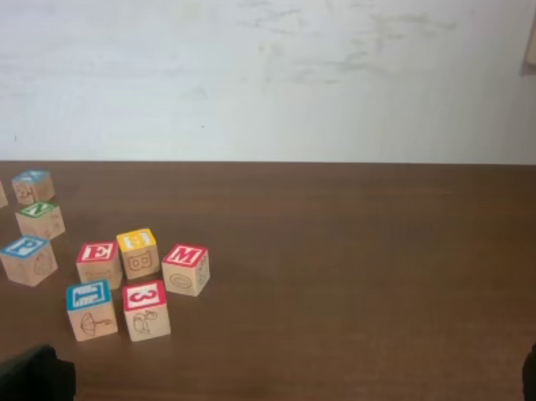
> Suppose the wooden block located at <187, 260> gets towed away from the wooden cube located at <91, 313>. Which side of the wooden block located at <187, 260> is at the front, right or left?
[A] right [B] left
[A]
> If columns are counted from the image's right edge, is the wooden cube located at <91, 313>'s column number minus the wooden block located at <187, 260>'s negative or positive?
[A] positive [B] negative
[A]
